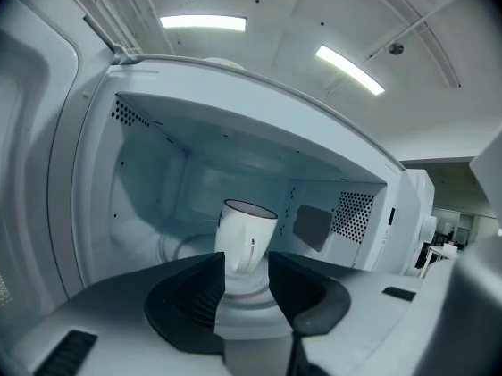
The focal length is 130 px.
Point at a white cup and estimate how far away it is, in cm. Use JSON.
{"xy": [246, 238], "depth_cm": 14.5}
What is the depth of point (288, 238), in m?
0.313
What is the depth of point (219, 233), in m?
0.162
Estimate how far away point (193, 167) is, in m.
0.324
